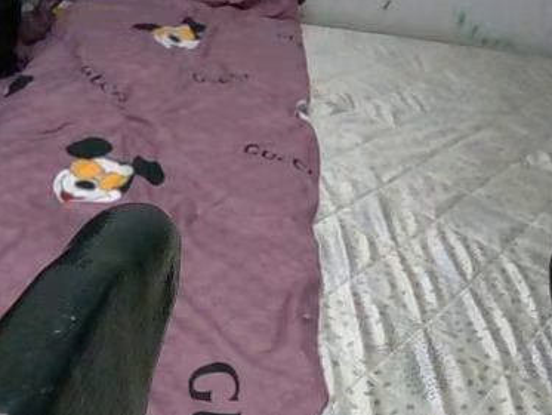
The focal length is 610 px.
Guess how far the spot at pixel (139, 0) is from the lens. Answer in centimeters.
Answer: 117.5 cm
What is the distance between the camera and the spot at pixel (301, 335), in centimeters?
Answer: 53.7 cm
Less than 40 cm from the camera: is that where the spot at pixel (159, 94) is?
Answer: No
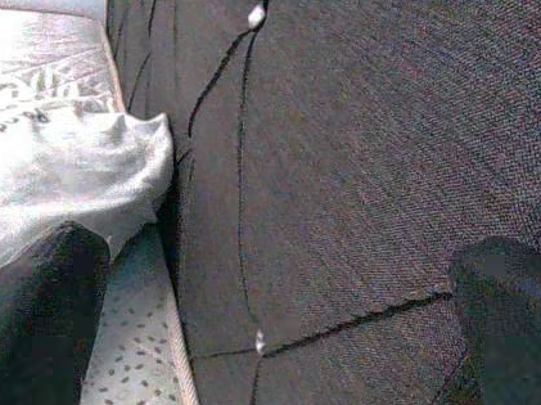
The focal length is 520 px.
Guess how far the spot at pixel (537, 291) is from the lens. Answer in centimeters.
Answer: 7.7 cm
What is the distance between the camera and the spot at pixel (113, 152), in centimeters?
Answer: 55.2 cm
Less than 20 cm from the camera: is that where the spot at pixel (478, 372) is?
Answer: Yes
